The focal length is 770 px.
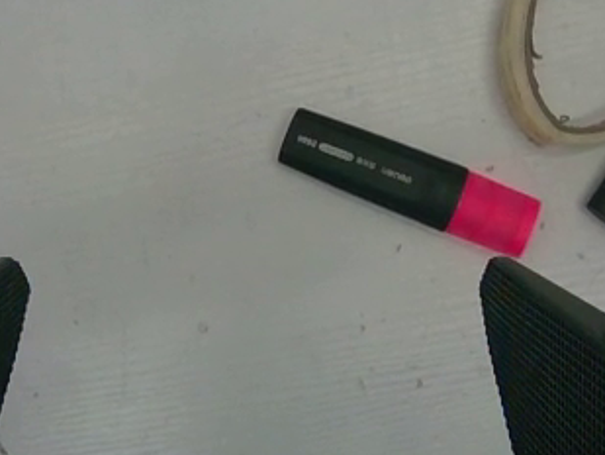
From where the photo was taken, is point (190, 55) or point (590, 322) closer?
point (590, 322)

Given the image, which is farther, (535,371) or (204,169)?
(204,169)

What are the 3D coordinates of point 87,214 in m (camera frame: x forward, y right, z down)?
(0.313, -0.089, -0.005)

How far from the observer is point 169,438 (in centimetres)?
31.6

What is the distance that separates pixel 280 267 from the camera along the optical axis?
1.035ft

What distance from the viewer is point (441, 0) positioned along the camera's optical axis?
314 millimetres

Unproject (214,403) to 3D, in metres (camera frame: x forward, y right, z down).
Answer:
(0.316, -0.036, 0.071)

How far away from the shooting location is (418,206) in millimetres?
302

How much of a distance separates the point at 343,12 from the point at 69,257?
0.152 m

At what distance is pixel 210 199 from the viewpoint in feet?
1.030

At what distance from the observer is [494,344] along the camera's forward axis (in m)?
0.144

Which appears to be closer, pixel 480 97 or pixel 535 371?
pixel 535 371

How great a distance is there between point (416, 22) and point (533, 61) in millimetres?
52

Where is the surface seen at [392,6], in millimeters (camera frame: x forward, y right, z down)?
(313, 37, -92)

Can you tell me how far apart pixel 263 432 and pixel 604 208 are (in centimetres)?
16.5

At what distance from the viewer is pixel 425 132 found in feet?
1.034

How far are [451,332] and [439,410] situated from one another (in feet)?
0.107

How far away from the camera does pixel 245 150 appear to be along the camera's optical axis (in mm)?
314

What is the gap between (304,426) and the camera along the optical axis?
31.8cm

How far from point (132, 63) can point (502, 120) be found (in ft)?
0.509

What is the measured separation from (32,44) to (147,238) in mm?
94
